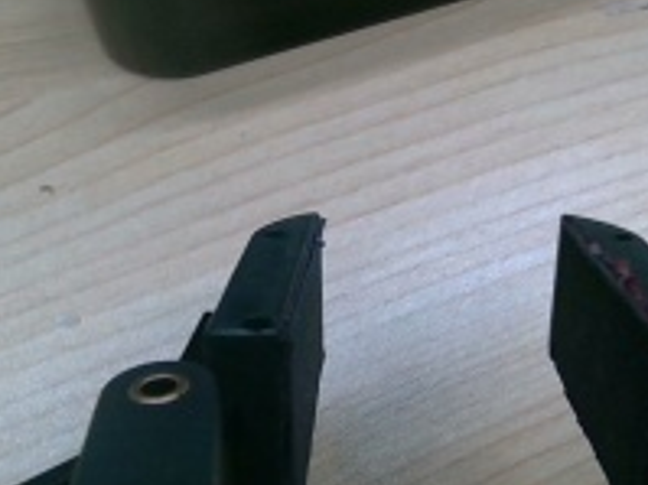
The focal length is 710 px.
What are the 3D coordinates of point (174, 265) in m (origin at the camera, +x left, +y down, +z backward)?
(0.028, 0.004, -0.138)

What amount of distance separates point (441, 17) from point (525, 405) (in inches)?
3.93

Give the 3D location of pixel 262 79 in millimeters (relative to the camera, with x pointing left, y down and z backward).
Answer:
(14, -37, -163)

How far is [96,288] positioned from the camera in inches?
5.32

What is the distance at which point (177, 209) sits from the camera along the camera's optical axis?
0.474 feet

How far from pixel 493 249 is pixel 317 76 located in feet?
0.192

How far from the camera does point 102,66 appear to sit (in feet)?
0.539

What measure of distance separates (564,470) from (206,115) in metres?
0.102

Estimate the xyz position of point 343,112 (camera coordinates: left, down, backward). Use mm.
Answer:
(-5, -29, -159)

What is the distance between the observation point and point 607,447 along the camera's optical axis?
0.082m

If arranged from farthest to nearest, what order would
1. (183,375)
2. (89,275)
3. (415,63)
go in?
(415,63) → (89,275) → (183,375)

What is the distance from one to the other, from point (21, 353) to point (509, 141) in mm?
107

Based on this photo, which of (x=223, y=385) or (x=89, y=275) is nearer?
(x=223, y=385)

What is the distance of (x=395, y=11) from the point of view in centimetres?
17.2

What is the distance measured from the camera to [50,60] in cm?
16.5

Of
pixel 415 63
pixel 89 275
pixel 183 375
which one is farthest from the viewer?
pixel 415 63

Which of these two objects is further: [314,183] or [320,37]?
[320,37]

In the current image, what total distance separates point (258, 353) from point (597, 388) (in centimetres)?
4.2

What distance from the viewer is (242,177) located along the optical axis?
0.489 ft

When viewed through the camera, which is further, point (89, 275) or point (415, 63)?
point (415, 63)

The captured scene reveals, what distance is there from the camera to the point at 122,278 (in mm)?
136

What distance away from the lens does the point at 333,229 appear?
0.469ft
